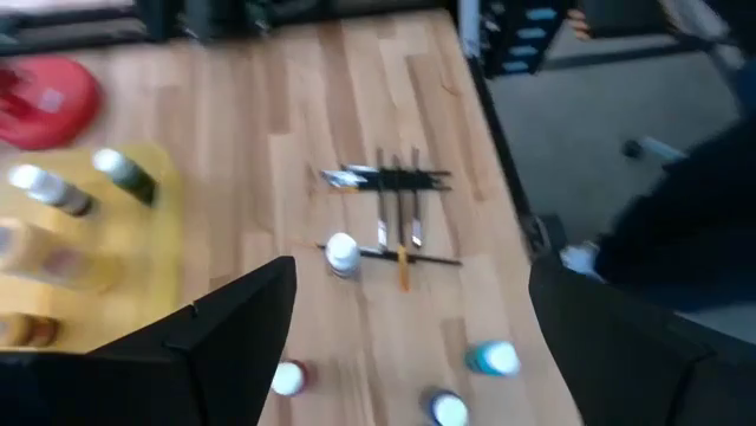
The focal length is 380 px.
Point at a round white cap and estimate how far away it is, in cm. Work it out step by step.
Location: (502, 360)
Edge pixels: (490, 366), (515, 353)
Span in the image = √((515 − 490)² + (366 − 353)²) = 28 px
Real span ≈ 2.6 cm
Depth = focal length × real span / span in the image = 380 × 2.6 / 28 = 35.3 cm
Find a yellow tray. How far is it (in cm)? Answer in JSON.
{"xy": [130, 231], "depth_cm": 49.0}
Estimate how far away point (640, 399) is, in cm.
6.8
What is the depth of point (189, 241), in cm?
48.8
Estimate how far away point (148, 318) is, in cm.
45.2
